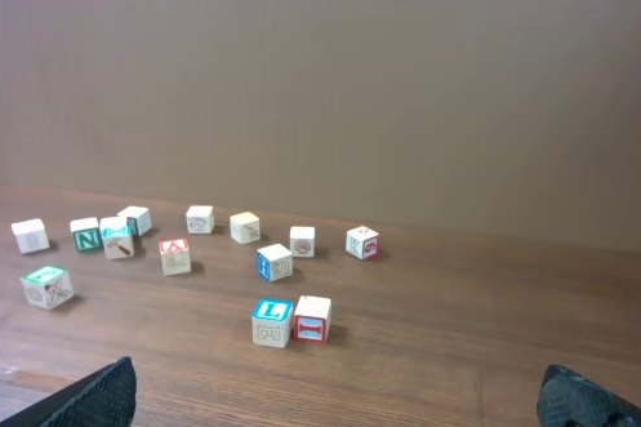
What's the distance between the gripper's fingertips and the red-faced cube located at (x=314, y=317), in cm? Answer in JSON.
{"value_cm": 28.6}

